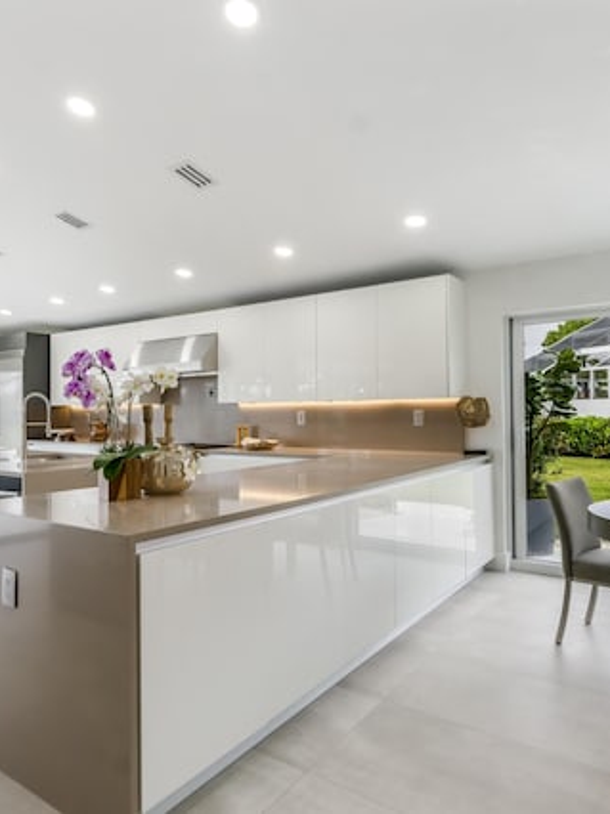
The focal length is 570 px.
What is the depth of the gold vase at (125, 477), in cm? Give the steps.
Opposite edges: (129, 458), (129, 500)
Actual size ≈ 15.5 cm
Size in the image = 500 − 458 = 42 px
Depth = focal length × actual size / size in the image = 570 × 15.5 / 42 = 210.4 cm
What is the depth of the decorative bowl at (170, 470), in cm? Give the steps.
Opposite edges: (143, 470), (197, 470)
Actual size ≈ 21.2 cm
Size in the image = 197 − 143 = 54 px
Depth = focal length × actual size / size in the image = 570 × 21.2 / 54 = 223.8 cm
